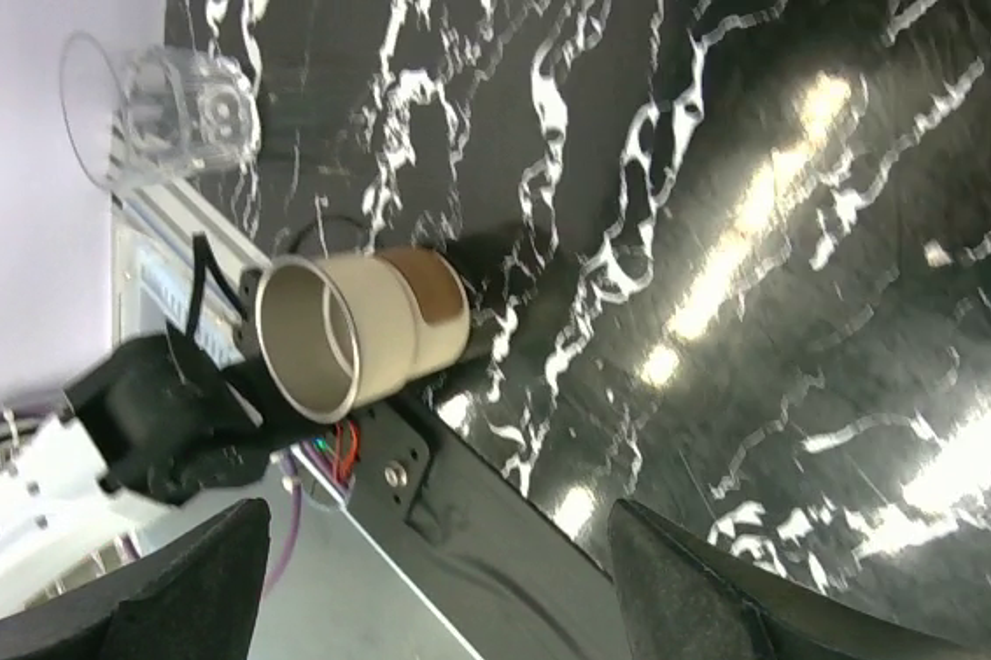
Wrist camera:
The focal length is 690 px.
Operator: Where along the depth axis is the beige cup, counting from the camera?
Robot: About 300 millimeters
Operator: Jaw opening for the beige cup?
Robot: About 70 millimeters
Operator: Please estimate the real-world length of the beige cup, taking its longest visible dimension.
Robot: About 105 millimeters
